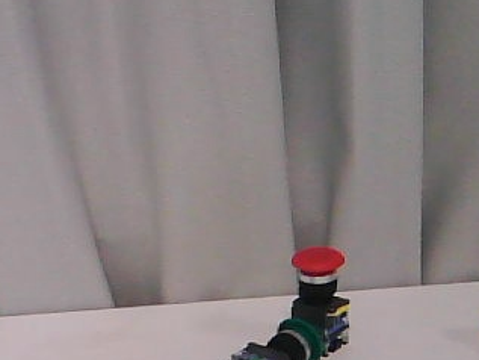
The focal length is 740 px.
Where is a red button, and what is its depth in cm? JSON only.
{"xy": [316, 260], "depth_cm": 55.8}
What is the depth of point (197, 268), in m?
0.681
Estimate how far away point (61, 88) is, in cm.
62.1
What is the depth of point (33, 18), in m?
0.594
